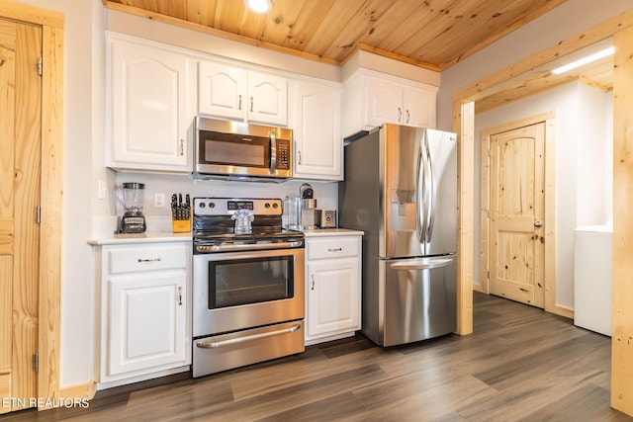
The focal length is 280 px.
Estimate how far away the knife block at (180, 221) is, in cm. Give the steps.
Edges: (181, 207), (181, 233)
Physical span ≈ 19.5 cm
Span in pixels = 233 − 207 = 26 px
Distance = focal length × physical span ÷ span in pixels = 280 × 19.5 ÷ 26 = 210.0 cm
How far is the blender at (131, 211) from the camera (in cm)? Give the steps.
Edges: (130, 182), (131, 233)
Physical span ≈ 38.8 cm
Span in pixels = √((131 − 130)² + (233 − 182)²) = 51 px
Distance = focal length × physical span ÷ span in pixels = 280 × 38.8 ÷ 51 = 213.0 cm
